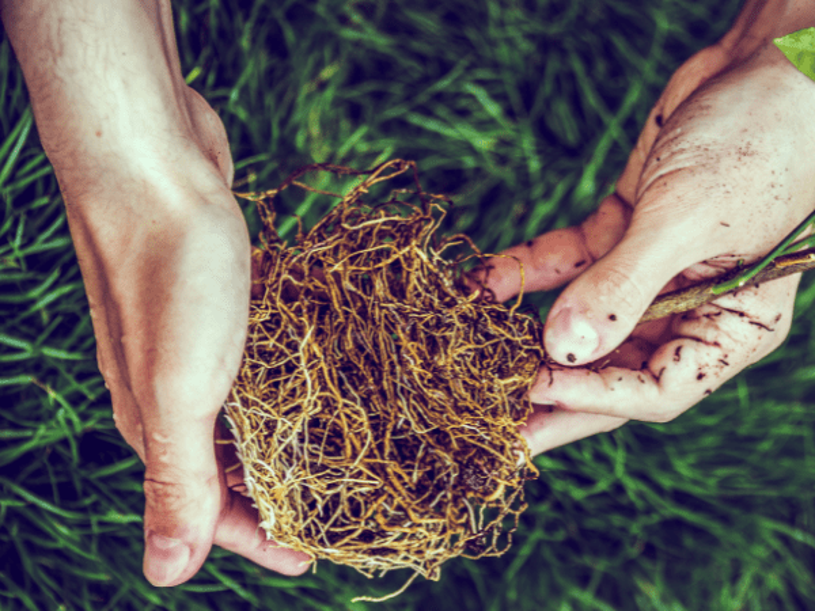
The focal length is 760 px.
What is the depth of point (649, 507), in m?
0.320
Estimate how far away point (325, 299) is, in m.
0.239
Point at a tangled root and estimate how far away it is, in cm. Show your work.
Location: (381, 389)
Edges: (344, 169), (417, 572)
Span in pixels = √((417 − 344)² + (572 − 169)²) = 410 px
Physical span ≈ 12.5 cm
Distance from the camera = focal length × physical span / span in pixels = 760 × 12.5 / 410 = 23.2 cm
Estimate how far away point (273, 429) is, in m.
0.233
